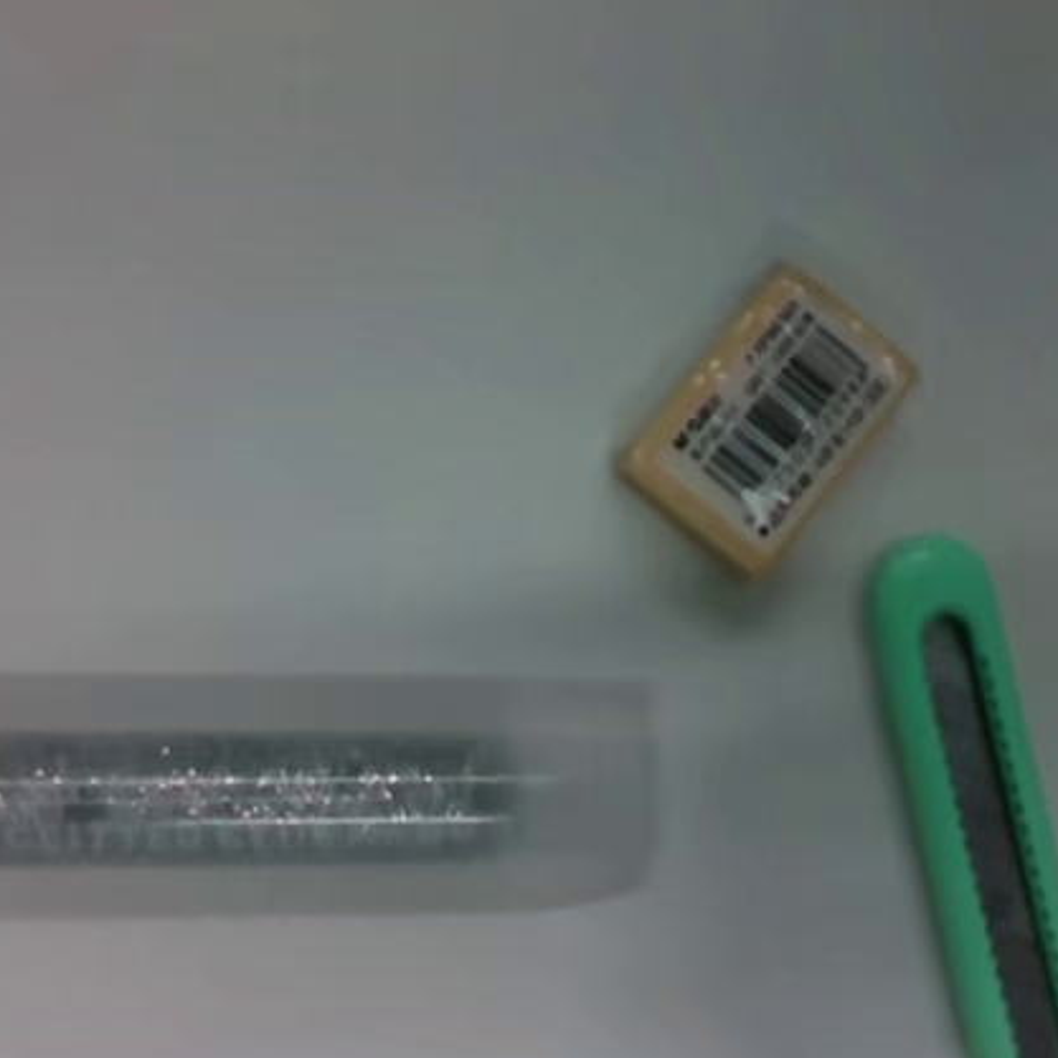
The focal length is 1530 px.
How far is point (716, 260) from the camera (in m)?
0.19
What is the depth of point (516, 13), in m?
0.19
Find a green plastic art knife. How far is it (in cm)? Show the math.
Position in the image: (978, 810)
Edge pixels: (917, 837), (1043, 806)
Size in the image = sqrt((1043 - 917)**2 + (837 - 806)**2) = 130 px
Actual size ~ 1.5 cm
Depth = focal length * actual size / size in the image = 1530 * 1.5 / 130 = 17.7 cm
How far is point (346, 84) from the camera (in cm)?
18.4
